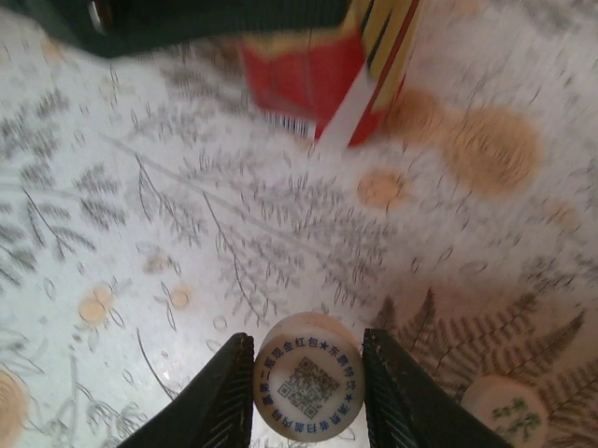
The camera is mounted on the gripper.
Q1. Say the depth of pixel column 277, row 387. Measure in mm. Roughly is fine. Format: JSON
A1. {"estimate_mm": 89}

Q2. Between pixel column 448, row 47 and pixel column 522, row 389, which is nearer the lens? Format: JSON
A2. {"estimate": "pixel column 522, row 389"}

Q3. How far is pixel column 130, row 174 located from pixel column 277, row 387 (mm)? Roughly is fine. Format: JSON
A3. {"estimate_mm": 137}

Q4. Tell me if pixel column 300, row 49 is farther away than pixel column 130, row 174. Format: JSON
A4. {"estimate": false}

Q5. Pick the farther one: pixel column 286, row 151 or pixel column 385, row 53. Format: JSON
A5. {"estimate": "pixel column 286, row 151"}

